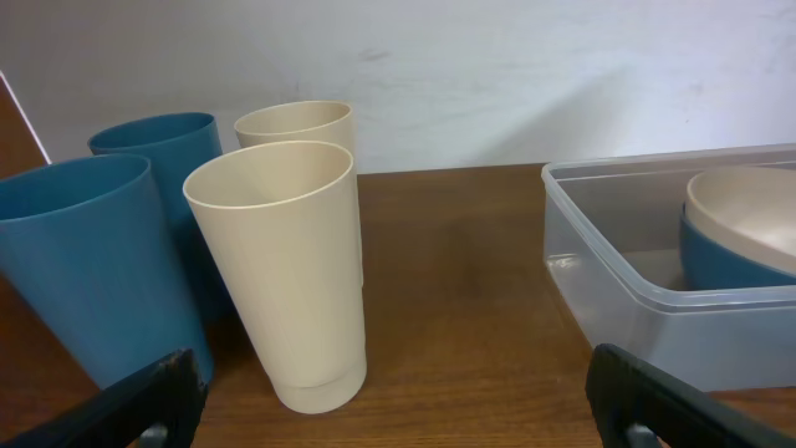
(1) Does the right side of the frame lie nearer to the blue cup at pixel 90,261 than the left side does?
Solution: no
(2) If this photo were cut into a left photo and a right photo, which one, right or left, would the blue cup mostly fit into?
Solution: left
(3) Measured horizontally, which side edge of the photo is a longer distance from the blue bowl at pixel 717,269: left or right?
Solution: left
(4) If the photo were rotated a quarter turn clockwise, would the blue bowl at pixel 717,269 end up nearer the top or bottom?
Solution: bottom
